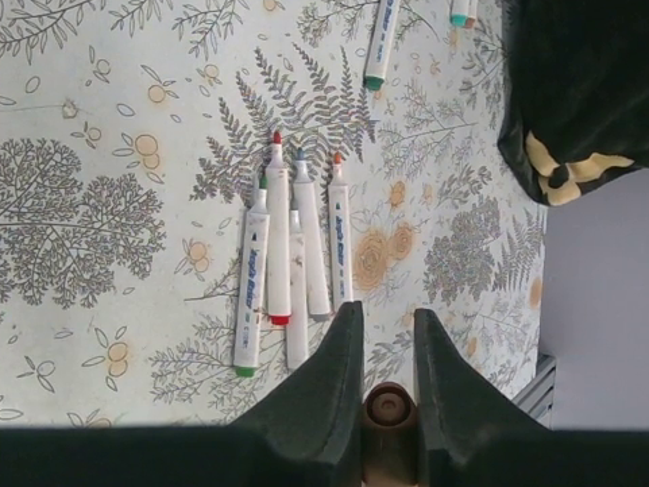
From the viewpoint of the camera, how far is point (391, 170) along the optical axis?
1.410ft

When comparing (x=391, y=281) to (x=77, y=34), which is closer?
(x=77, y=34)

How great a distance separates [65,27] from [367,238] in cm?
23.3

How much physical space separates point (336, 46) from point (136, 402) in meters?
0.234

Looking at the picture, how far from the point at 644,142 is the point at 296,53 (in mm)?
373

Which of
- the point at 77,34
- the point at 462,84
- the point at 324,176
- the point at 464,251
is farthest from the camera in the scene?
the point at 464,251

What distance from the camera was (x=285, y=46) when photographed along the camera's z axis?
33.3 cm

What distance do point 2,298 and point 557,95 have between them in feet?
1.541

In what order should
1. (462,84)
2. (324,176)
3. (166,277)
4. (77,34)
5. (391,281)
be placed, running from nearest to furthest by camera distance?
(77,34)
(166,277)
(324,176)
(391,281)
(462,84)

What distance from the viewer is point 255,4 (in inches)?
12.35

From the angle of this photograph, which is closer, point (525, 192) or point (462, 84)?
point (462, 84)

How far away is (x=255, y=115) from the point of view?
0.324 meters

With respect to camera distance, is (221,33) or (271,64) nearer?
(221,33)

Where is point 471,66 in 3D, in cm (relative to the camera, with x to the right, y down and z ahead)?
(13.1, -15.7, 50.1)

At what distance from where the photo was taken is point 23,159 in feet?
0.787

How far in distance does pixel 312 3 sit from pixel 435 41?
144mm

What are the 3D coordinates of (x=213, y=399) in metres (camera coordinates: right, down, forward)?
(-0.059, 0.086, 0.330)

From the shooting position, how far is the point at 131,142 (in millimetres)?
272

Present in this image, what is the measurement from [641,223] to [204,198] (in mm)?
589

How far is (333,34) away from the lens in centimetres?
36.2

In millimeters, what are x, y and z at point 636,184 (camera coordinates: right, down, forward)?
(386, -74, 672)

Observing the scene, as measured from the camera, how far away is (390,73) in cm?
41.2

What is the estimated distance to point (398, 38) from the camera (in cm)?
41.4
